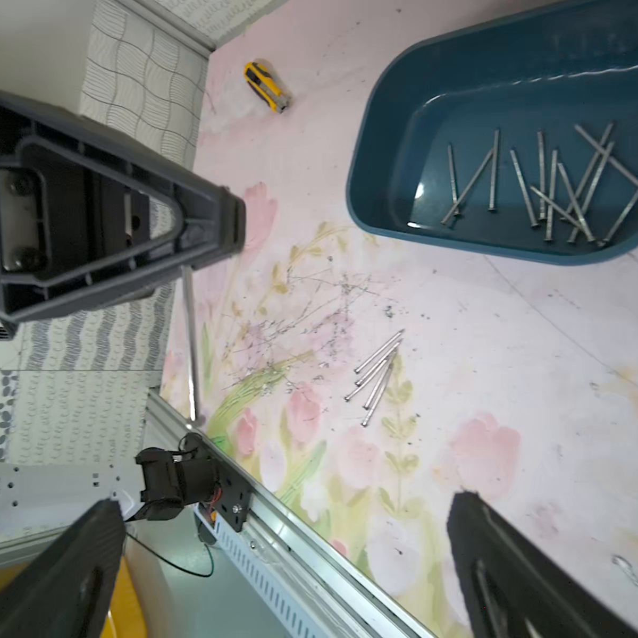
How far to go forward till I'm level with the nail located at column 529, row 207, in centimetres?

Around 24.5 centimeters

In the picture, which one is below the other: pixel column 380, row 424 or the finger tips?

The finger tips

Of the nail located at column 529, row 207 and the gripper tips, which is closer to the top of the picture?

The nail located at column 529, row 207

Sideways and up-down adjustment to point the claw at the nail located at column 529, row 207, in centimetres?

20.6 centimeters to the right and 2.7 centimeters up

